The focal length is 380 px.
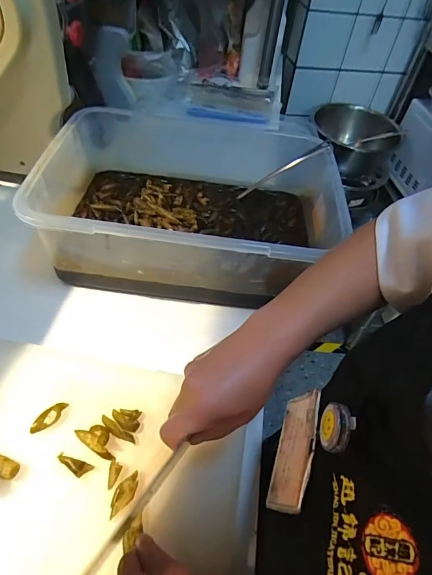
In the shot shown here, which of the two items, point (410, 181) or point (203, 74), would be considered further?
point (410, 181)

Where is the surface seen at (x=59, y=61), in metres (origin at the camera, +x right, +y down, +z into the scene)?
(-0.208, -0.301, 0.506)

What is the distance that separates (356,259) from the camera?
0.366 metres

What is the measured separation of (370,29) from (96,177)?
105.3 centimetres

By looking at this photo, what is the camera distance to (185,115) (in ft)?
2.869

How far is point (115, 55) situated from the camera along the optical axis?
746 mm

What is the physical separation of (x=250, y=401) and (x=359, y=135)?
1.242 meters

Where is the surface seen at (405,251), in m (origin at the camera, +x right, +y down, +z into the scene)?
(0.157, -0.030, 0.314)

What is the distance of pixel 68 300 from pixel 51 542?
0.290 m

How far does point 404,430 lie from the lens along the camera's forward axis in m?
0.217

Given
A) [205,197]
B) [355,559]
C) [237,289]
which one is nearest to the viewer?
[355,559]

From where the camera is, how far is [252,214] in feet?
2.068

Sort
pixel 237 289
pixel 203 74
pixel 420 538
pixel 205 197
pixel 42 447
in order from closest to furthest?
pixel 420 538 < pixel 42 447 < pixel 237 289 < pixel 205 197 < pixel 203 74

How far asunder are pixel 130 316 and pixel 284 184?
1.161ft

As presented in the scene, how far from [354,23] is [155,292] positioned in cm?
112.7

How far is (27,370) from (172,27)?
35.18 inches

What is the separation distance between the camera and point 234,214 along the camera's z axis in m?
0.621

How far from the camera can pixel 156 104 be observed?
851mm

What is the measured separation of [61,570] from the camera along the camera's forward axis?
1.032 ft

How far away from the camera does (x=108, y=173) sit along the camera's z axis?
0.664 m

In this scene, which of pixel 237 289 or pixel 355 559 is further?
pixel 237 289

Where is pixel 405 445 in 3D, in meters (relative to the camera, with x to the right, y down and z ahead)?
(0.106, 0.089, 0.213)

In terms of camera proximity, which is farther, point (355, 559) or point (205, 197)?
point (205, 197)
